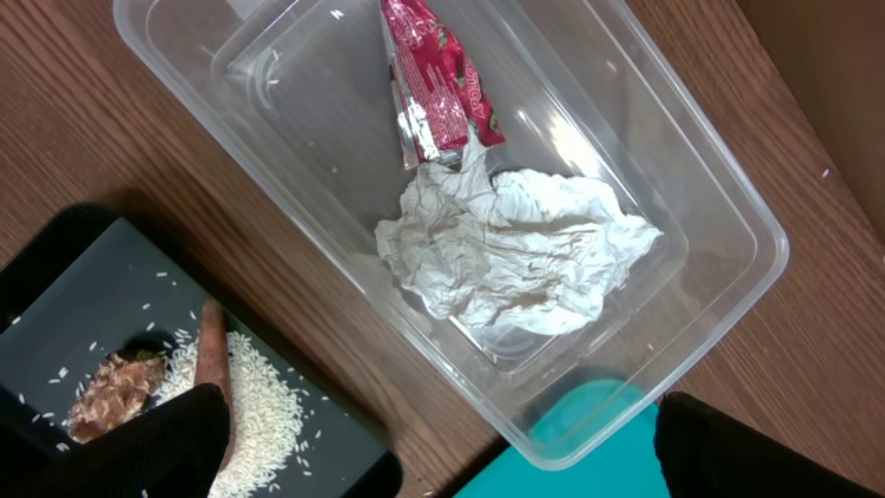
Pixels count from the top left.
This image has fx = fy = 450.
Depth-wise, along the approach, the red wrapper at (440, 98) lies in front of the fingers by 213 mm.
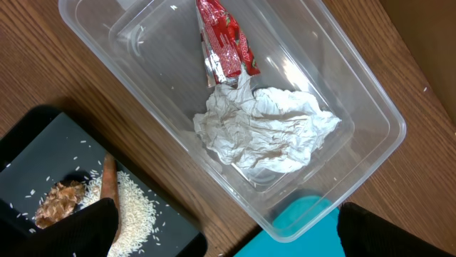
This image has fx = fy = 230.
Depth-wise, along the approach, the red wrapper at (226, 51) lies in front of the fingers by 214 mm.
